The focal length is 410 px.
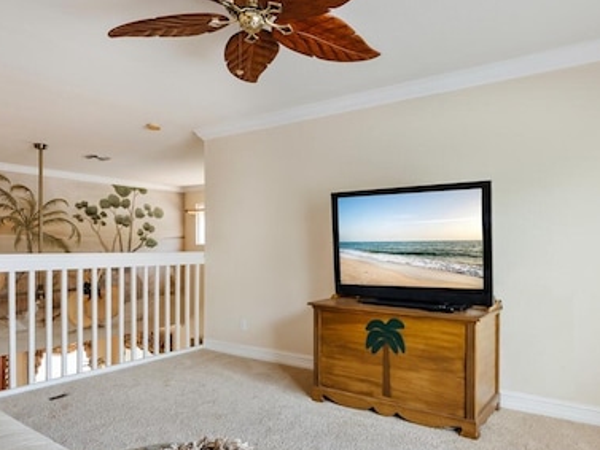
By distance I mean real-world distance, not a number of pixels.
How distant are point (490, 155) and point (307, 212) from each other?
162 centimetres

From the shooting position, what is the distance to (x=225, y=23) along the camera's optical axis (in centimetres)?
193

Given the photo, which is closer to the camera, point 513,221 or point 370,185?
point 513,221

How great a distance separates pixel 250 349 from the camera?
4.08 meters

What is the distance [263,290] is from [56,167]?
4.26m

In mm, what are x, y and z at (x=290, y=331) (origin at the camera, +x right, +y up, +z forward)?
(-64, -990, 3786)

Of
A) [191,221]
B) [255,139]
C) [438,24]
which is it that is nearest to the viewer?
[438,24]

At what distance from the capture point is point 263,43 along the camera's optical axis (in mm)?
2138

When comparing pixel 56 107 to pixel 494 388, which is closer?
pixel 494 388

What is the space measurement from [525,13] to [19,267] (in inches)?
153

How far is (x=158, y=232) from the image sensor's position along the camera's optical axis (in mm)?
7791

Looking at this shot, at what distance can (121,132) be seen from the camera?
15.3 feet

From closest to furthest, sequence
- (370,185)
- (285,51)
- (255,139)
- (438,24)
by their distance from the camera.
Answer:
(438,24) → (285,51) → (370,185) → (255,139)

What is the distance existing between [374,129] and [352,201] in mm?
715

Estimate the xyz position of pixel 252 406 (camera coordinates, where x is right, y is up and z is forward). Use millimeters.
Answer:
(-310, -1250, 2819)

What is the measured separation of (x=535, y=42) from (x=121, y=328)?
4.05 metres

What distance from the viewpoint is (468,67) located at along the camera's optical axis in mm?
2814

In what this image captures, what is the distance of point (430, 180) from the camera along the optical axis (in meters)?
3.03

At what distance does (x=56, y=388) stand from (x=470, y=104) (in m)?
3.75

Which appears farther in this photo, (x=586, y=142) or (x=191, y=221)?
(x=191, y=221)

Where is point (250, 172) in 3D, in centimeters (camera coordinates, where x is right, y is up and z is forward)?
(-46, 51, 420)

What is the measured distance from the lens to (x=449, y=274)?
2569 millimetres

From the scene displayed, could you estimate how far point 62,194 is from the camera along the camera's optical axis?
22.1 feet
